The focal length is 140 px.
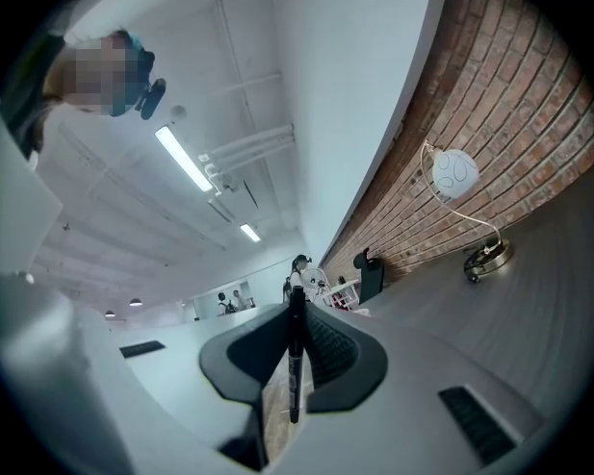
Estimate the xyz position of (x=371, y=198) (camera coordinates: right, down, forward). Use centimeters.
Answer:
(62.7, -32.9, 111.8)

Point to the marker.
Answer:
(296, 359)

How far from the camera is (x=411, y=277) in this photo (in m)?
0.66

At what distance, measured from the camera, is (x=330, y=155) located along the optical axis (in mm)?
1178

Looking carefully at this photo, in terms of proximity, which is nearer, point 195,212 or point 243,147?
point 243,147

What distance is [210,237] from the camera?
14.408ft

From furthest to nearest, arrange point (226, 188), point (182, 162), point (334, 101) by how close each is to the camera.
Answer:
point (226, 188) > point (182, 162) > point (334, 101)

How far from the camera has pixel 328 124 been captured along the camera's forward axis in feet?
3.16

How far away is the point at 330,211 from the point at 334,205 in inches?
7.38

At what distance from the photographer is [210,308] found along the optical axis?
4.90 metres

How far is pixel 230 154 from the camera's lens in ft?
5.68

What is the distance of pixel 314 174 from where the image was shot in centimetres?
175.4

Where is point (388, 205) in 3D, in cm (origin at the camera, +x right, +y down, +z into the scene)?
(68.2, -23.8, 95.6)

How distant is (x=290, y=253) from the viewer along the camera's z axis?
17.537 ft

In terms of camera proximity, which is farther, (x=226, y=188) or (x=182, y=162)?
(x=226, y=188)

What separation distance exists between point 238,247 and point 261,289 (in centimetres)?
187.6

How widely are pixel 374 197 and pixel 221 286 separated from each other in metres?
5.66

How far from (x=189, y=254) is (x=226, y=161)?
15.470 feet
